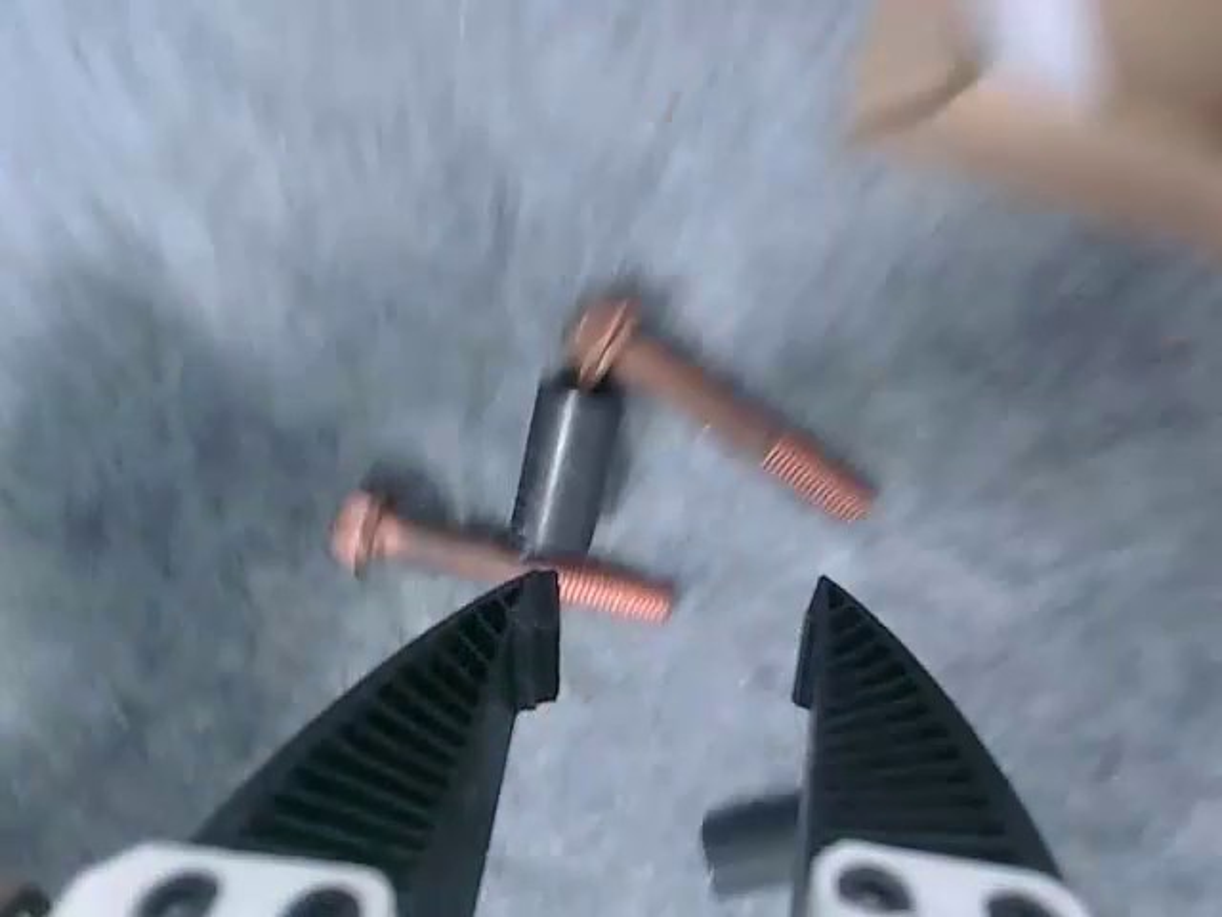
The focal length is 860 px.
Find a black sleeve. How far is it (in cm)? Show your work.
Location: (568, 465)
Edges: (549, 553), (586, 385)
Size in the image = √((586 - 549)² + (553 - 385)²) = 172 px
Real size ≈ 3.6 cm
Depth = focal length × real size / size in the image = 860 × 3.6 / 172 = 18.0 cm
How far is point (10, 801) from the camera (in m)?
0.213
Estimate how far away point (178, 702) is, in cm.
20.6
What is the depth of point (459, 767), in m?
0.094
